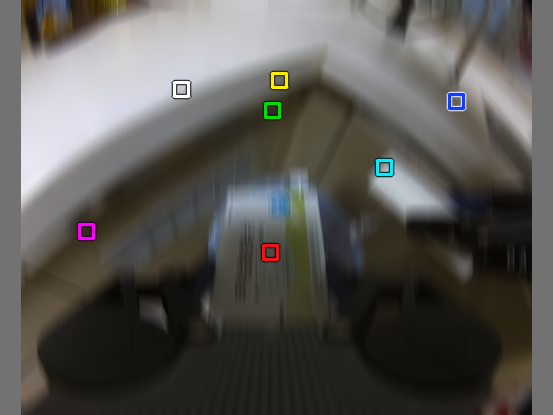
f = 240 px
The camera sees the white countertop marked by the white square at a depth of 13.8 centimetres.
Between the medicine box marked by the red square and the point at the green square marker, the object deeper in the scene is the point at the green square marker.
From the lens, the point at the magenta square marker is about 15.8 centimetres away.
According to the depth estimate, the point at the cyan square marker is 16.0 centimetres from the camera.
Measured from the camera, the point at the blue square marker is 25.5 centimetres away.
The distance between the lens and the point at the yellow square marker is 20.0 centimetres.
